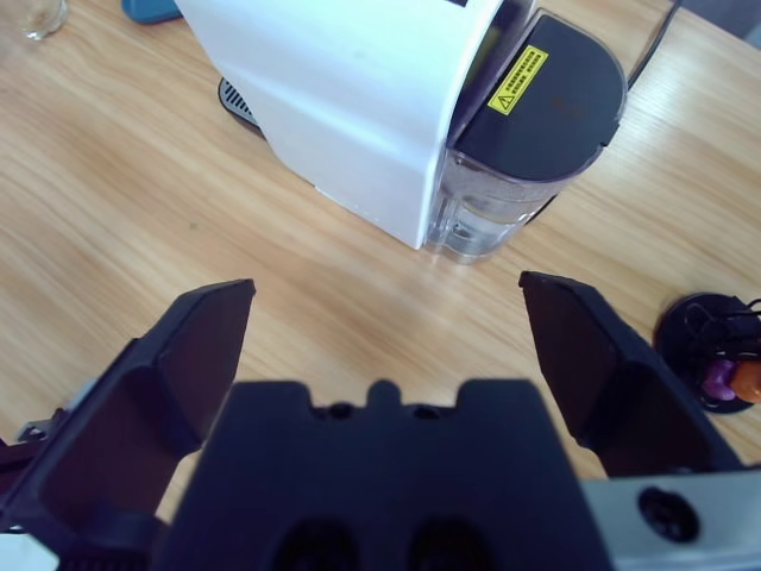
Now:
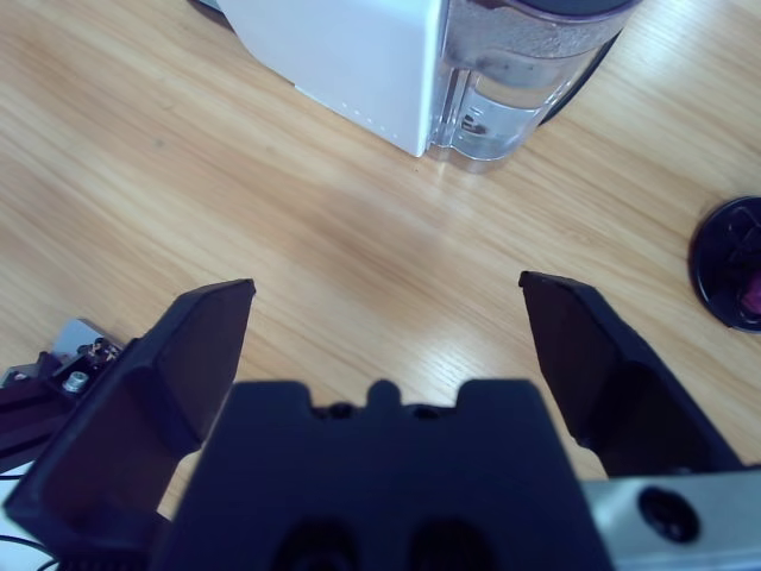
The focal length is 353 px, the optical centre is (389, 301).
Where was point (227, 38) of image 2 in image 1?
[260, 145]
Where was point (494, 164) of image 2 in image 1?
[480, 259]
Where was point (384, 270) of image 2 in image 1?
[383, 345]
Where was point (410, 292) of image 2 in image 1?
[406, 366]
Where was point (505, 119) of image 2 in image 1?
[489, 228]
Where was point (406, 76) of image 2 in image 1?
[408, 198]
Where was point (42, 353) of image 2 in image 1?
[57, 410]
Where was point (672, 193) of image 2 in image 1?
[635, 288]
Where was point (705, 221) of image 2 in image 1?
[666, 313]
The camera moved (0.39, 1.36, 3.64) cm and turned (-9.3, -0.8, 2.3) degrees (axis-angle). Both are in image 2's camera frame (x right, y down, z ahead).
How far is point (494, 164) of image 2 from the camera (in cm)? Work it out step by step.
In image 1: (480, 259)
Lens distortion: small
Corrected for the turn = (480, 259) rotated by (9.3, 0.8, -2.3) degrees = (486, 195)
Disparity in y = 195 - 164 = 31 px
Pixels from centre = 195 - 301 = -106 px
Depth = (focal length · move down - pixels from centre · move ahead) / disparity = (353 · 1.36 - (-106) · 3.64) / 31 = (480.08 - (-385.84)) / 31 = 865.92 / 31 = 27.9 cm
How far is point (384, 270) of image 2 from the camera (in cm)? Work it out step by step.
In image 1: (383, 345)
Lens distortion: small
Corrected for the turn = (383, 345) rotated by (9.3, 0.8, -2.3) degrees = (389, 288)
Disparity in y = 288 - 270 = 18 px
Pixels from centre = 288 - 301 = -13 px
Depth = (focal length · move down - pixels from centre · move ahead) / disparity = (353 · 1.36 - (-13) · 3.64) / 18 = (480.08 - (-47.32)) / 18 = 527.4 / 18 = 29.3 cm
